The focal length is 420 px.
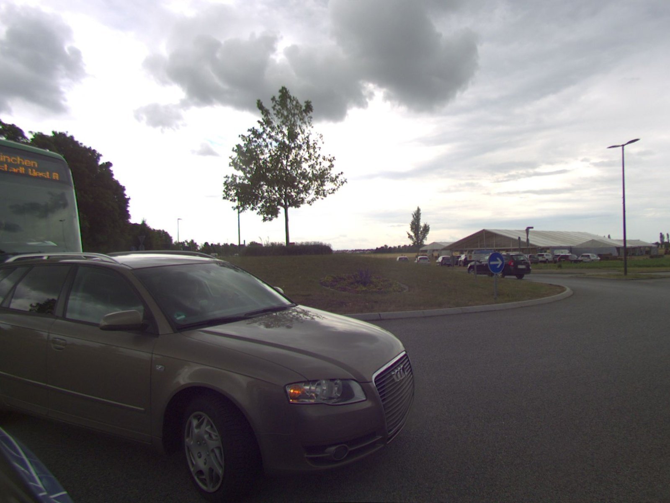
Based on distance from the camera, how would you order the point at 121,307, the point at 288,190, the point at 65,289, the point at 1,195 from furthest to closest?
the point at 288,190 → the point at 1,195 → the point at 121,307 → the point at 65,289

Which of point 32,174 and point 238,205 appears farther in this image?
point 238,205

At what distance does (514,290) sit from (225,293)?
11.6 metres

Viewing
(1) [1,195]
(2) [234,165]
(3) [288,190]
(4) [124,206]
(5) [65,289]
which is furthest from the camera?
(4) [124,206]

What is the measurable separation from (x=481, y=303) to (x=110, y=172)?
56.2 meters

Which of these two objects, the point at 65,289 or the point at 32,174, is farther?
the point at 32,174

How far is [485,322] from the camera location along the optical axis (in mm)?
8044

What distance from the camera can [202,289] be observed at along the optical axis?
435 cm

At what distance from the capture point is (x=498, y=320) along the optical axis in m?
8.31

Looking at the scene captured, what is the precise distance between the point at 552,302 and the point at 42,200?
11.4 meters

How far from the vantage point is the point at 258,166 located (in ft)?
63.8

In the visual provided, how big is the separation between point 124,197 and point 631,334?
58.8 metres

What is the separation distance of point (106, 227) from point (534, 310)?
161 feet

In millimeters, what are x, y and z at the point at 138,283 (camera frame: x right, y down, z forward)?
(-1348, 214, 2953)

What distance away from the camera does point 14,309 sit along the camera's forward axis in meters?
3.40

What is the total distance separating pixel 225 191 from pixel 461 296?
11770 mm

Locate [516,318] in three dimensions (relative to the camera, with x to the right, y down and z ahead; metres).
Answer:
(3.74, 1.34, 8.40)

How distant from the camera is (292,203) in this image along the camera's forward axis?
19901 mm

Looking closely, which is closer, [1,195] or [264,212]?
[1,195]

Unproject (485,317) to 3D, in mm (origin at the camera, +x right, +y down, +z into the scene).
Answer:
(3171, 1337, 8645)

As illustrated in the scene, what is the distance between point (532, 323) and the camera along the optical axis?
7931 millimetres

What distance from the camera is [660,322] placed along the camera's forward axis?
25.8 ft

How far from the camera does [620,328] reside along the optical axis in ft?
24.1
